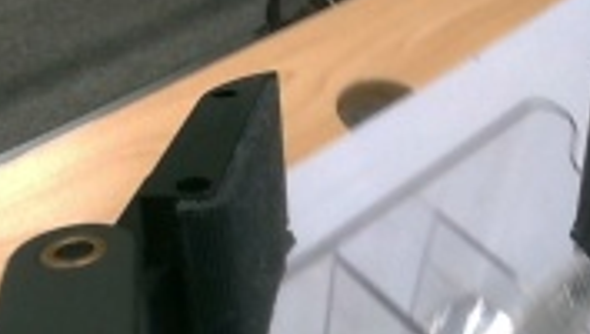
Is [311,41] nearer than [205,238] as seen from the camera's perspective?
No

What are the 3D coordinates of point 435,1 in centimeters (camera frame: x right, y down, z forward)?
(9.1, -10.5, 46.2)

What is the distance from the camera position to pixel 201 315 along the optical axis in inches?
3.49

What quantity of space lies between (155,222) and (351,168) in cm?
24.5

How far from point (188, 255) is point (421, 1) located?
15.87 inches

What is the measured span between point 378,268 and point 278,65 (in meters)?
0.236

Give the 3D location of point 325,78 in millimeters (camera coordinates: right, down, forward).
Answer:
(18, -48, 404)

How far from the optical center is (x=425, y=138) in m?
0.344

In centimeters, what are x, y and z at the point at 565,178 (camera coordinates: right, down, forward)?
(8.3, 0.3, 21.3)

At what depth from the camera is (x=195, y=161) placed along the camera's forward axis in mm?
93

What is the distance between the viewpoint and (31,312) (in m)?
0.071

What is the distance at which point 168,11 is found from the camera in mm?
1499

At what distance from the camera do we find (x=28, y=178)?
1.134ft

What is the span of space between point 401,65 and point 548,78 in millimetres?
83

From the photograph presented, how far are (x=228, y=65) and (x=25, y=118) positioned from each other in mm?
954

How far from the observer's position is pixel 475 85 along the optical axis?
14.69 inches

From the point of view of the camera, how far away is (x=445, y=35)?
438 millimetres

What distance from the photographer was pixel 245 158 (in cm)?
9.6
